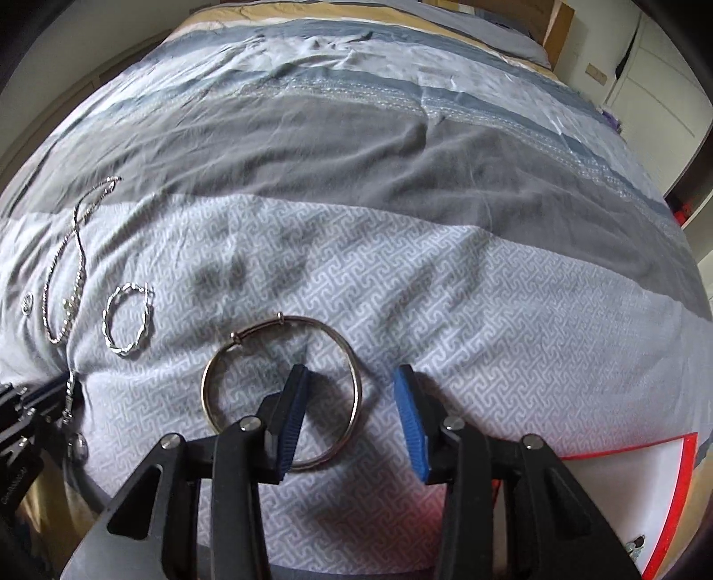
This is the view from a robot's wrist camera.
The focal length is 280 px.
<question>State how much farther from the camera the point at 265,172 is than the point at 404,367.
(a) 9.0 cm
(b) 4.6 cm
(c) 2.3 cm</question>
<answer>(b)</answer>
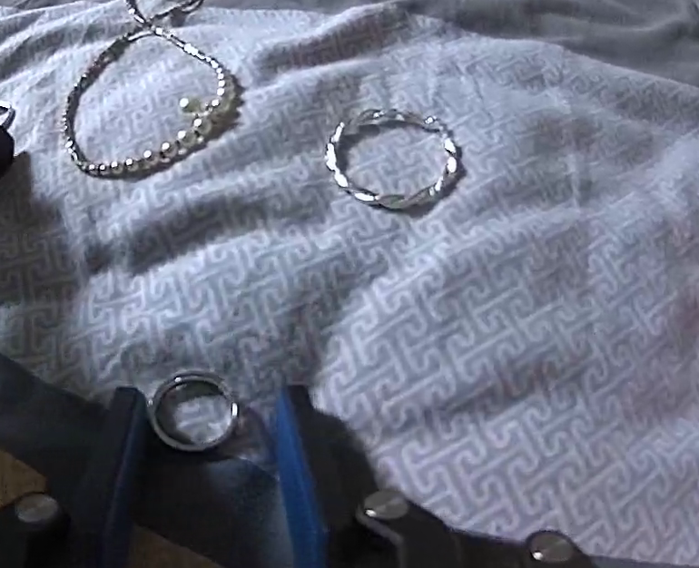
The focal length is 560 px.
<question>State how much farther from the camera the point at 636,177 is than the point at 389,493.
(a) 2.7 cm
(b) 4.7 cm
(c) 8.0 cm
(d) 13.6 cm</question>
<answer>(c)</answer>
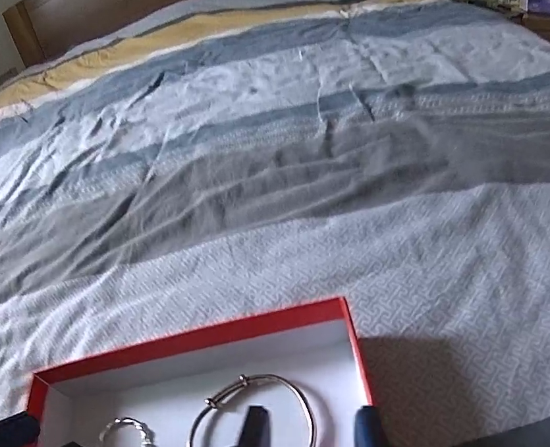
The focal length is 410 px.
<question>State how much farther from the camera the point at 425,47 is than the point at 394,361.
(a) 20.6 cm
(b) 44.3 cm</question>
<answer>(b)</answer>
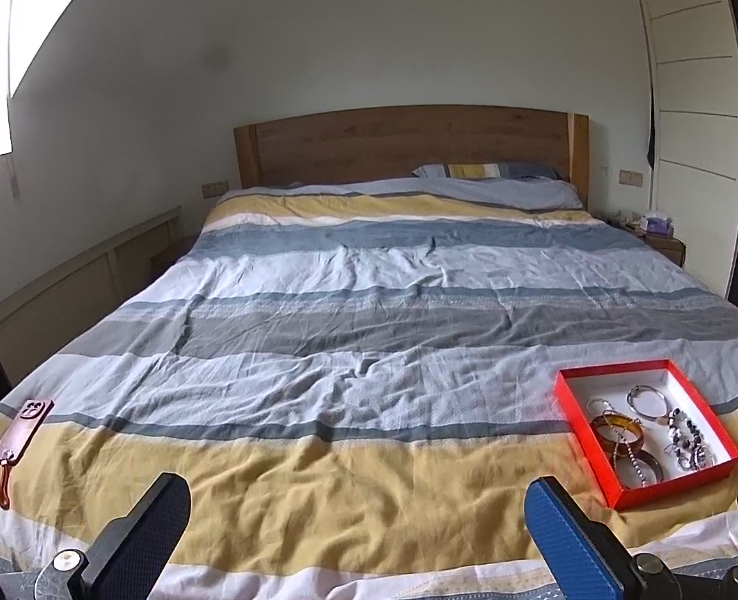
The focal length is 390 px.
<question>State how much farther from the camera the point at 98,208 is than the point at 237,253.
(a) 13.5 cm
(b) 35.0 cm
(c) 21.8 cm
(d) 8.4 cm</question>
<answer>(c)</answer>
